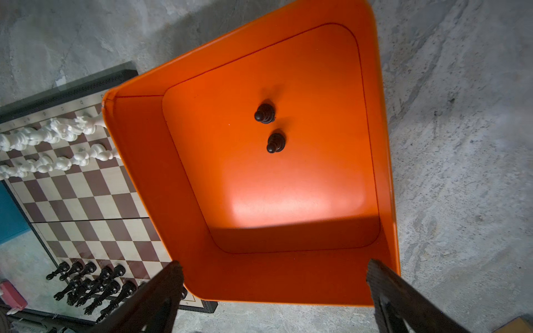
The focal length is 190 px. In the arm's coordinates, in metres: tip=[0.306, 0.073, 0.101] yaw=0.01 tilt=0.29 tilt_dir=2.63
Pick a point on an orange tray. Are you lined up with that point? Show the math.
Orange tray: at (278, 223)
Going straight down, the gripper lands at: (296, 189)
Offset right in the picture ≈ -0.017 m
Offset up in the picture ≈ -0.040 m
Picture right, in the arm's axes = (cos(yaw), sin(yaw)) = (cos(0.01), sin(0.01)) = (1.000, 0.010)
Picture up, in the arm's axes = (-sin(yaw), cos(yaw)) = (-0.010, 1.000)
Move = offset right × picture right + offset up × picture up = -0.017 × (1.000, 0.010) + (-0.040) × (-0.010, 1.000) = (-0.017, -0.040) m
Goal = tip + move = (0.306, 0.073) + (-0.017, -0.040) = (0.289, 0.033) m
Distance to move = √((-0.017)² + (-0.040)²) = 0.043 m
Lined up (within 0.02 m)? 0.043 ≥ 0.02, so no
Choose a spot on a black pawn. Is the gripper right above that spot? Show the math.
Black pawn: at (63, 267)
Going straight down, the gripper lands at: (296, 189)
Offset right in the picture ≈ -0.365 m
Offset up in the picture ≈ -0.162 m
Picture right, in the arm's axes = (cos(yaw), sin(yaw)) = (cos(0.01), sin(0.01)) = (1.000, 0.010)
Picture up, in the arm's axes = (-sin(yaw), cos(yaw)) = (-0.010, 1.000)
Move = offset right × picture right + offset up × picture up = -0.365 × (1.000, 0.010) + (-0.162) × (-0.010, 1.000) = (-0.363, -0.166) m
Goal = tip + move = (0.306, 0.073) + (-0.363, -0.166) = (-0.057, -0.093) m
Distance to move = √((-0.363)² + (-0.166)²) = 0.399 m
Lined up (within 0.02 m)? 0.399 ≥ 0.02, so no
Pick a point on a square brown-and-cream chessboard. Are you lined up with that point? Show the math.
Square brown-and-cream chessboard: at (82, 207)
Going straight down, the gripper lands at: (296, 189)
Offset right in the picture ≈ -0.279 m
Offset up in the picture ≈ -0.050 m
Picture right, in the arm's axes = (cos(yaw), sin(yaw)) = (cos(0.01), sin(0.01)) = (1.000, 0.010)
Picture up, in the arm's axes = (-sin(yaw), cos(yaw)) = (-0.010, 1.000)
Move = offset right × picture right + offset up × picture up = -0.279 × (1.000, 0.010) + (-0.050) × (-0.010, 1.000) = (-0.279, -0.053) m
Goal = tip + move = (0.306, 0.073) + (-0.279, -0.053) = (0.027, 0.020) m
Distance to move = √((-0.279)² + (-0.053)²) = 0.284 m
Lined up (within 0.02 m)? 0.284 ≥ 0.02, so no
